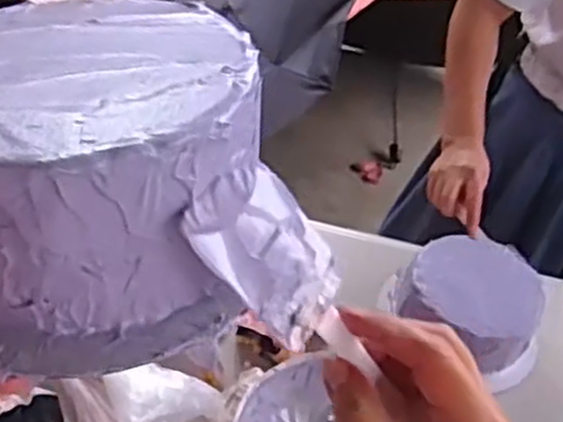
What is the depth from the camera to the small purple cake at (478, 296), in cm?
93.3
